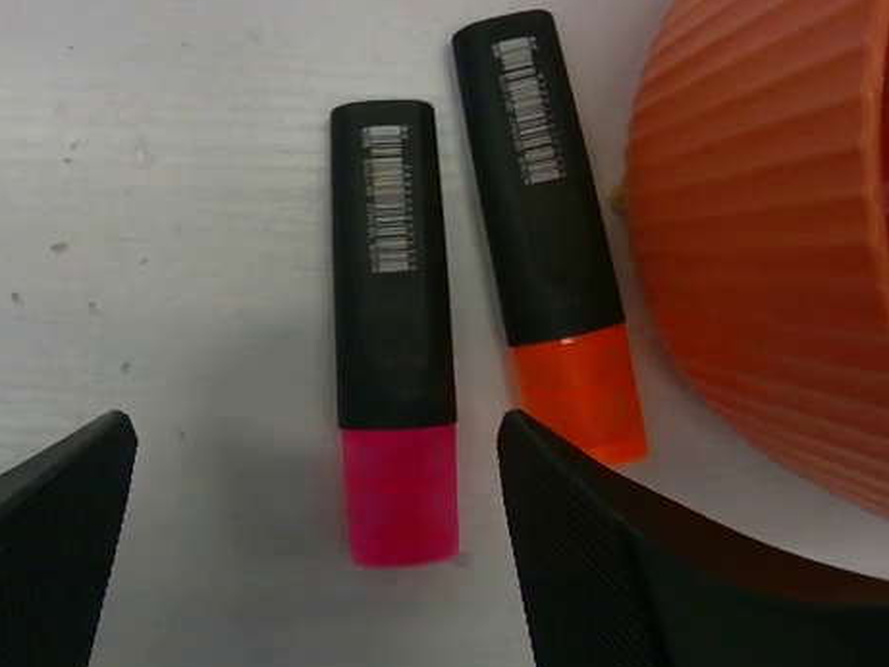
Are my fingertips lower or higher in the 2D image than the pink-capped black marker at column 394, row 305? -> The fingertips are lower in the 2D image.
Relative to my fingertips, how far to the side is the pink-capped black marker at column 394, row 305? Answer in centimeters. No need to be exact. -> To line the gripper up with the pink-capped black marker at column 394, row 305, it needs to move 2 centimetres to the right.
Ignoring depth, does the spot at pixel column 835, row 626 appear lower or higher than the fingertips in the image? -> The spot at pixel column 835, row 626 is lower in the image.
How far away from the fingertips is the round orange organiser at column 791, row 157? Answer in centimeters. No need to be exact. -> The round orange organiser at column 791, row 157 is located 10 centimetres from the end effector's fingertips.
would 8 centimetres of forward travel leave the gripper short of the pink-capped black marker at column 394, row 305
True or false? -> false
